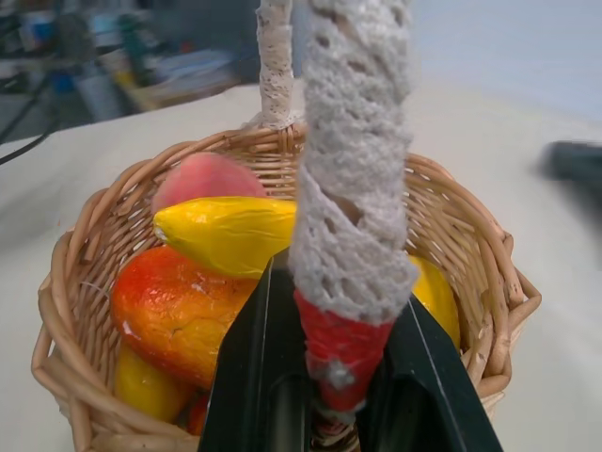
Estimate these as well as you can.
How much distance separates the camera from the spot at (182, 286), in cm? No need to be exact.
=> The camera is 16 centimetres from the spot at (182, 286).
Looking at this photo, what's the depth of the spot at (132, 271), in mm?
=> Estimated at 165 millimetres.
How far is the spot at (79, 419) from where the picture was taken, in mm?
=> The depth is 114 millimetres.
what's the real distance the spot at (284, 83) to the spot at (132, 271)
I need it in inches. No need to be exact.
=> About 6 inches, straight-line.
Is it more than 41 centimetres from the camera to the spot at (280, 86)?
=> no
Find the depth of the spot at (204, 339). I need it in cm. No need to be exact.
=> Roughly 15 centimetres.
